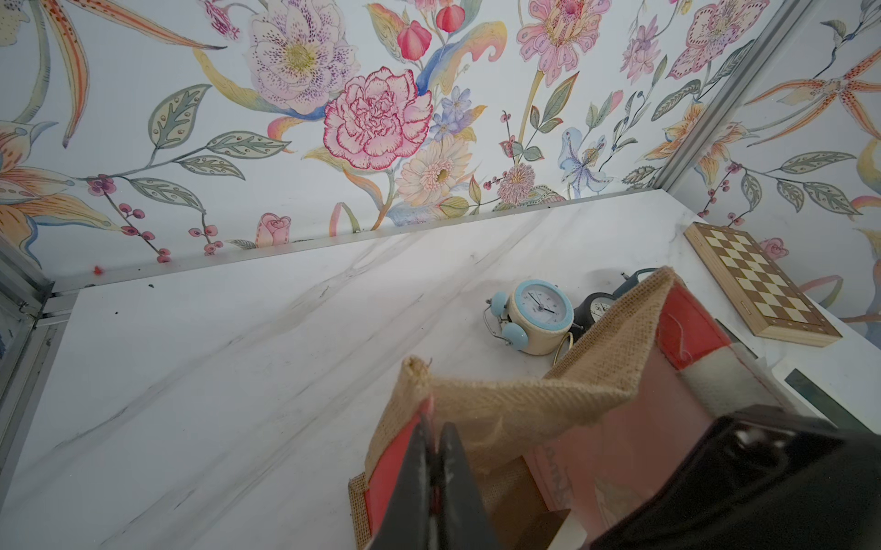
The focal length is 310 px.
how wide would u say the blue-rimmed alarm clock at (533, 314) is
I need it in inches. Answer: 3.7 in
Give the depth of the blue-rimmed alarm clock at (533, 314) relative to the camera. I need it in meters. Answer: 0.391 m
